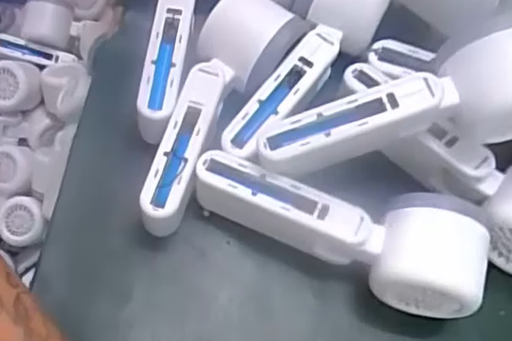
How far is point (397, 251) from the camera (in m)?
0.33
